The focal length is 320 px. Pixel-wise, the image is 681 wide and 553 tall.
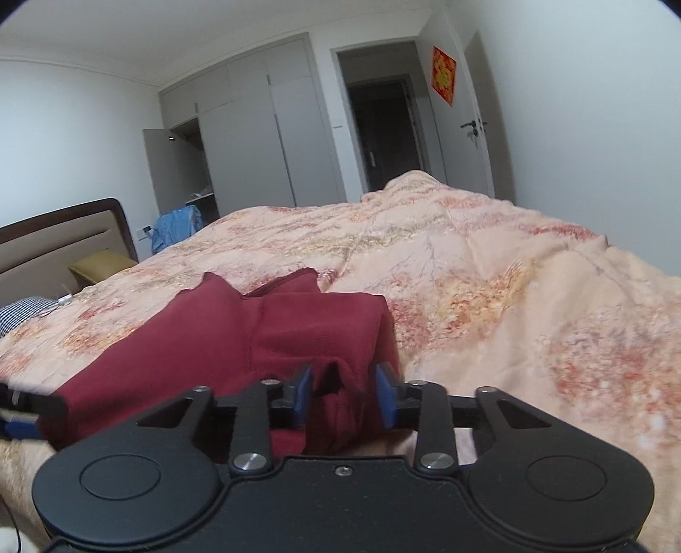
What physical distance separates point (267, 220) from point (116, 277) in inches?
33.75

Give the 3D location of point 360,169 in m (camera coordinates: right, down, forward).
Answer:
(0.144, -1.161, 2.853)

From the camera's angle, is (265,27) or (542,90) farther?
(265,27)

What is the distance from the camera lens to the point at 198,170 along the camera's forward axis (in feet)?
11.133

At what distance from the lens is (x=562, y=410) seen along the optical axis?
143 mm

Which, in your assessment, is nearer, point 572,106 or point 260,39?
point 572,106

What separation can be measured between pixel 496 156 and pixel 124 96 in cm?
354.6

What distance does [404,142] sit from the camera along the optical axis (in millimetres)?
4045

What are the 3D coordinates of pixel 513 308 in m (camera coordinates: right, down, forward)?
(0.150, 0.014, 0.255)

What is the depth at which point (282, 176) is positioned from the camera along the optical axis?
2.884 metres

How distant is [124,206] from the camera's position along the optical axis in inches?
87.41

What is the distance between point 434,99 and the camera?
2.448 m

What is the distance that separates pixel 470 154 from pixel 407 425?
255.1cm

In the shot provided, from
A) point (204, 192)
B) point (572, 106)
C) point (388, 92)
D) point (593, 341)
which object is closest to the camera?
point (593, 341)

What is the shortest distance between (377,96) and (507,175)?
2.448 meters

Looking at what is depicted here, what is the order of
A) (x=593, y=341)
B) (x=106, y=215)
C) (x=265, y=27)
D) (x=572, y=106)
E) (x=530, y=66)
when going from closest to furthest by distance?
(x=593, y=341)
(x=572, y=106)
(x=530, y=66)
(x=106, y=215)
(x=265, y=27)

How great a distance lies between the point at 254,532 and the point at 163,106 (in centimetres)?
392.7

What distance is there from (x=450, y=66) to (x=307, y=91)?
134.8cm

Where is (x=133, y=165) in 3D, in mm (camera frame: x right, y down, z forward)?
(-1970, -1179, 2319)

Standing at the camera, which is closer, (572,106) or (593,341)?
(593,341)

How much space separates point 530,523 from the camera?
0.035 meters

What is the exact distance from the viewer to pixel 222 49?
241.1 centimetres

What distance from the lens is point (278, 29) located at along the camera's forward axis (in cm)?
232.9
